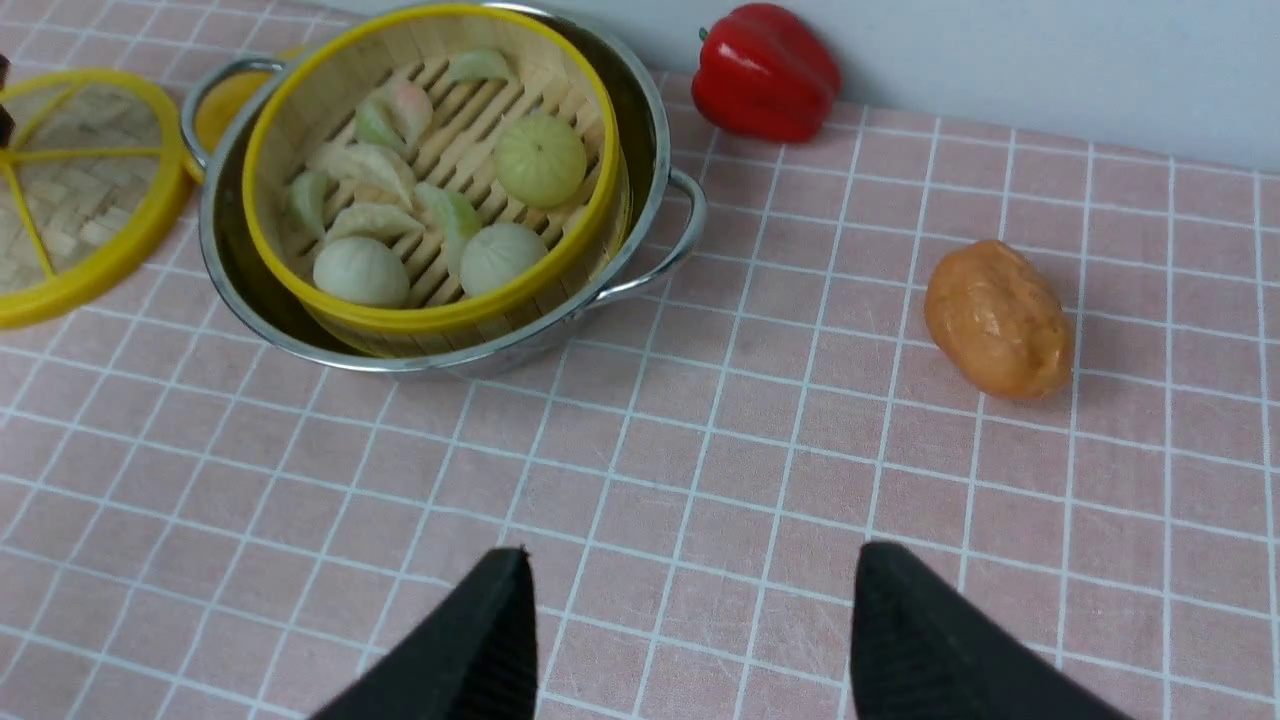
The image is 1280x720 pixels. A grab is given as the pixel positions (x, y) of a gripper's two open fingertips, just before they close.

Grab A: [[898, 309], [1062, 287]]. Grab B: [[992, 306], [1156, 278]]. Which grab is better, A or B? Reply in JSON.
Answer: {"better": "A", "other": "finger_hits_object"}

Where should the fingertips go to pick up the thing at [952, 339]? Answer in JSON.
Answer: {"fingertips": [[911, 314], [1078, 342]]}

